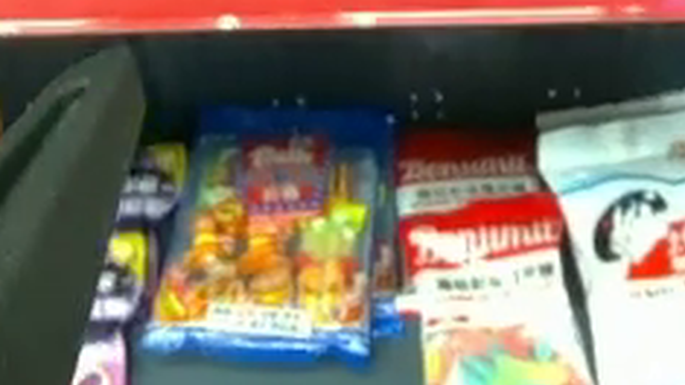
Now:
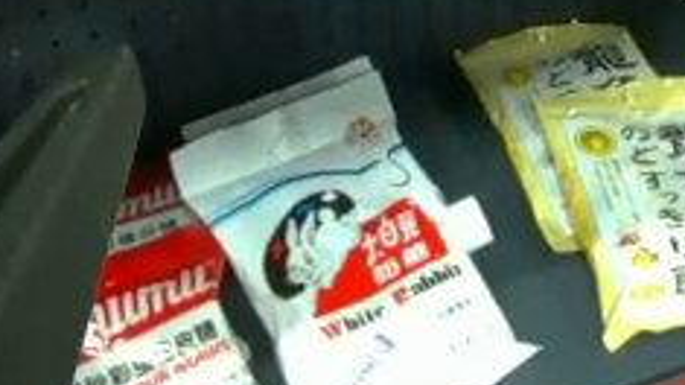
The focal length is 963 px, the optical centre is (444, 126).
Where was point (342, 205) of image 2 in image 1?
[658, 204]
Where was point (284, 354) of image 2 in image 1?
[593, 302]
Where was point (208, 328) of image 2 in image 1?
[548, 268]
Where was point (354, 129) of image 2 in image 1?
[675, 149]
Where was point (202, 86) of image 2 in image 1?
[559, 87]
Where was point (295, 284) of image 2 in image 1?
[614, 253]
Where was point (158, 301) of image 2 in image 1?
[516, 239]
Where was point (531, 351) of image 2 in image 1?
out of view
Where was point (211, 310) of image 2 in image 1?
[552, 256]
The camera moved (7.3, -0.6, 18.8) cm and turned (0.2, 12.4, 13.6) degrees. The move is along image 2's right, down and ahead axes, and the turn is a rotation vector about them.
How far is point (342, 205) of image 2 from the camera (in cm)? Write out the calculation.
Same point in image 1: (658, 204)
Lens distortion: small
With the camera's turn undone = (658, 204) rotated by (-0.2, -12.4, -13.6) degrees = (460, 178)
Parallax in x = 460 - 342 = 118 px
Pixels from centre = 460 - 444 = 16 px
Depth = (focal length * move right - pixels from centre * move ahead) / parallax = (963 * 7.3 - 16 * 18.8) / 118 = (7029.9 - 300.8) / 118 = 6729.1 / 118 = 57.0 cm
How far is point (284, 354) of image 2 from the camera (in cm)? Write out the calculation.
Same point in image 1: (593, 302)
Lens distortion: small
With the camera's turn undone = (593, 302) rotated by (-0.2, -12.4, -13.6) degrees = (422, 288)
Parallax in x = 422 - 284 = 138 px
Pixels from centre = 422 - 444 = -22 px
Depth = (focal length * move right - pixels from centre * move ahead) / parallax = (963 * 7.3 - (-22) * 18.8) / 138 = (7029.9 - (-413.6)) / 138 = 7443.5 / 138 = 53.9 cm
